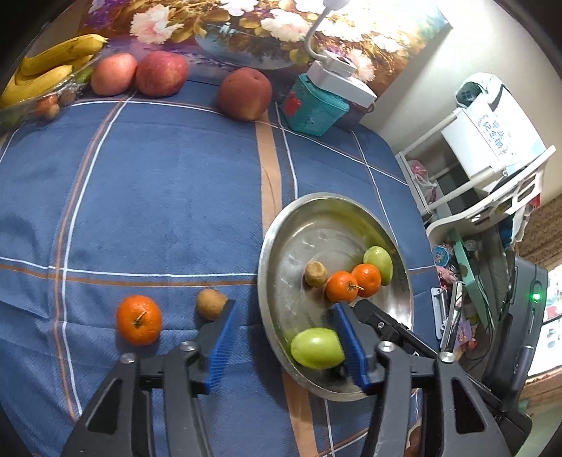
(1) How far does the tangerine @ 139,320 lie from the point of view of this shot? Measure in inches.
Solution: Maybe 4.5 in.
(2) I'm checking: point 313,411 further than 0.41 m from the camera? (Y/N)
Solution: N.
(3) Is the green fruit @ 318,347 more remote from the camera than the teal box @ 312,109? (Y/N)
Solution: N.
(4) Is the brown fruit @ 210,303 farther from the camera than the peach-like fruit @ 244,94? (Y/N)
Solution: N.
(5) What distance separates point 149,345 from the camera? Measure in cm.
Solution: It's 13.0 cm away.
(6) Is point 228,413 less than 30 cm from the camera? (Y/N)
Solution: Y.
